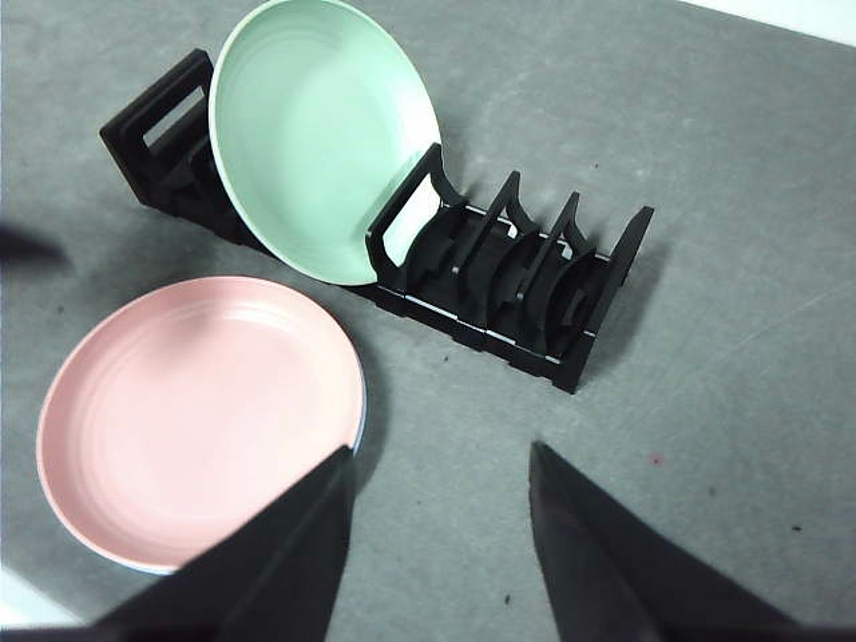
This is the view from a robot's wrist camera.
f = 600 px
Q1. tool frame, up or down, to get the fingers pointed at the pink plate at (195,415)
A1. Go down.

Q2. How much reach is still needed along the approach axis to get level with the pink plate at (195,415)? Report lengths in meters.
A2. About 0.260 meters.

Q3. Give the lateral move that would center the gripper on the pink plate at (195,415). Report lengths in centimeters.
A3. Looks like 16.7 centimeters to the left.

